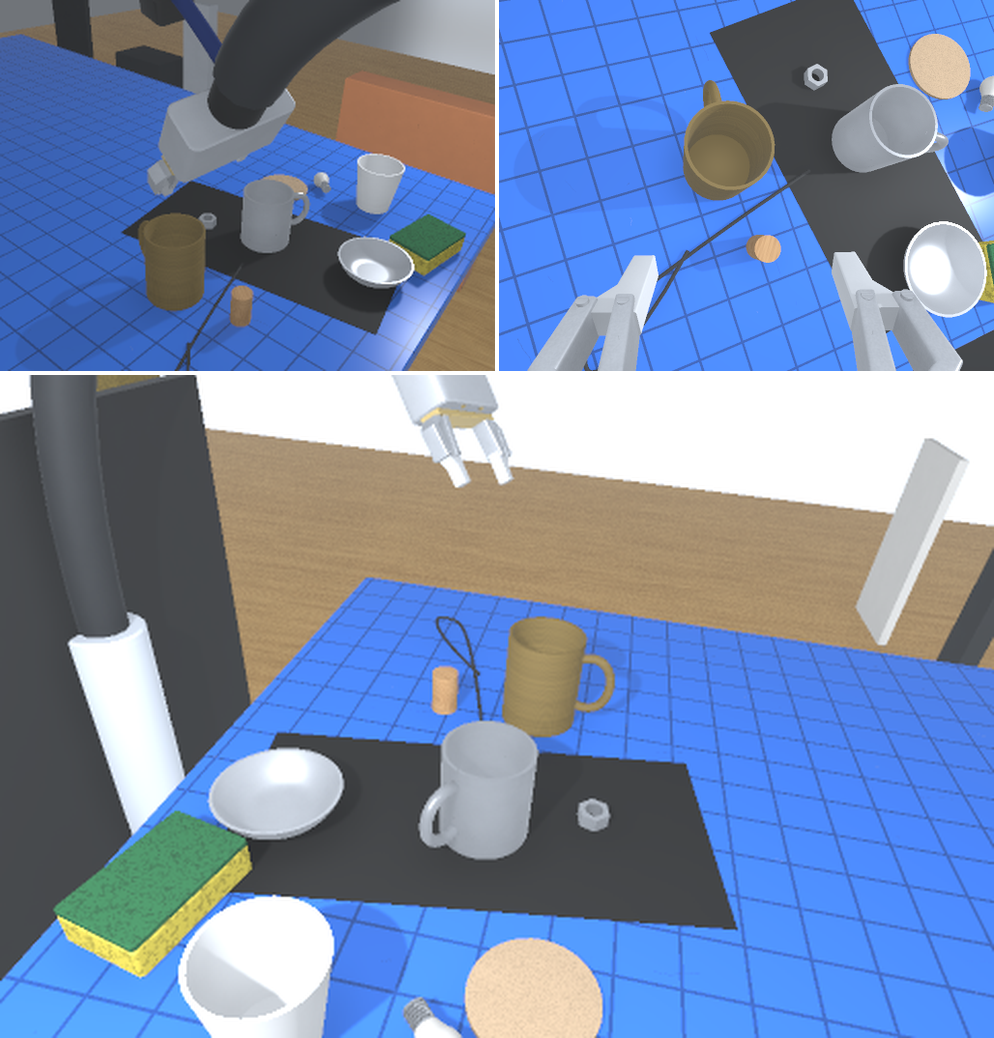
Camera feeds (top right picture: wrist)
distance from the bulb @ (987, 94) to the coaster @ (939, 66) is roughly 7.4 cm
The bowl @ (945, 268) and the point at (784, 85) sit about 30.9 cm from each other.
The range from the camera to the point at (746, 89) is 41.7 cm.
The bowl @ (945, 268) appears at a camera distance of 43.2 cm.
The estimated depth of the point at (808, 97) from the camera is 43.2 cm.
